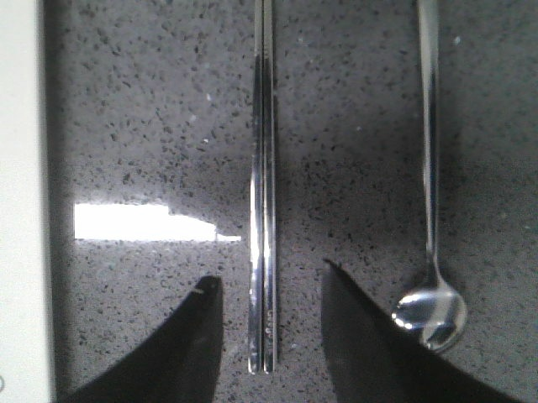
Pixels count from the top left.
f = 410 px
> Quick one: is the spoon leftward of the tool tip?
no
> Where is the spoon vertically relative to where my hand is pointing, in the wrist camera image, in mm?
down: 55 millimetres
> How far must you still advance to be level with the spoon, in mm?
73 millimetres
